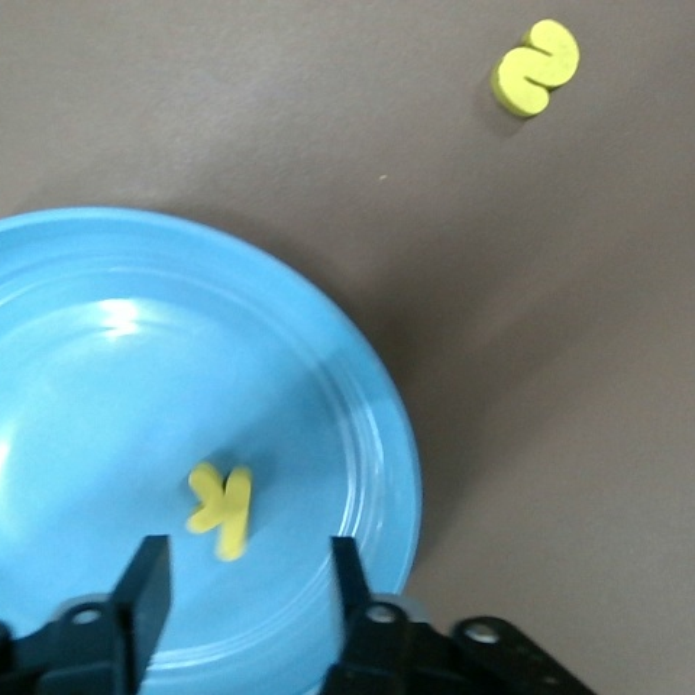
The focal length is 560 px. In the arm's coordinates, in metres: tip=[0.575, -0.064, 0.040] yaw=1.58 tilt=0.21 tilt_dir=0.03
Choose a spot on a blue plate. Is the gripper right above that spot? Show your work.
Blue plate: pixel (26, 394)
Spot straight below the gripper: (254, 500)
Error right in the picture ≈ -0.077 m
Error up in the picture ≈ 0.040 m
Picture right, in the arm's axes = (cos(yaw), sin(yaw)) = (cos(1.58), sin(1.58)) = (-0.009, 1.000)
Picture up, in the arm's axes = (-sin(yaw), cos(yaw)) = (-1.000, -0.009)
Move = error right * picture right + error up * picture up = -0.077 * (-0.009, 1.000) + 0.040 * (-1.000, -0.009) = (-0.039, -0.077) m
New position = tip + move = (0.575, -0.064) + (-0.039, -0.077) = (0.536, -0.141) m
Length of the move = sqrt((-0.039)^2 + (-0.077)^2) = 0.086 m
Lined up (within 0.02 m)? 0.086 >= 0.02, so no
